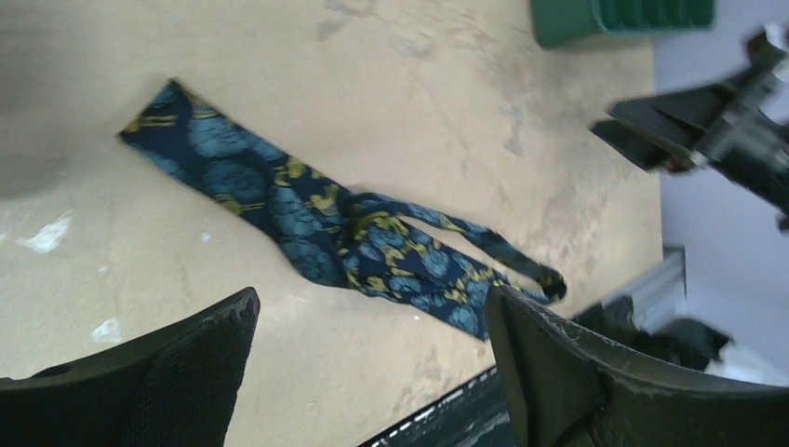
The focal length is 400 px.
Determine if the end effector, advanced 60 centimetres along its pointing direction, would still be short of the green divided tray at <568, 20>. Answer yes or no.
No

gripper has to go left to reach the green divided tray at <568, 20>? Answer yes or no.
No

